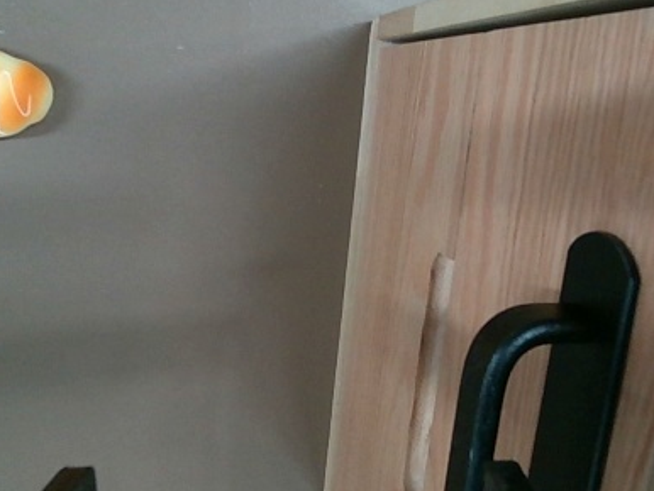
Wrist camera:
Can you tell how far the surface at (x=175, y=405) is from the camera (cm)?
~43.5 centimeters
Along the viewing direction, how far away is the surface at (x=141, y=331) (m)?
~0.417 meters
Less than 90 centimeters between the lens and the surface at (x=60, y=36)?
yep
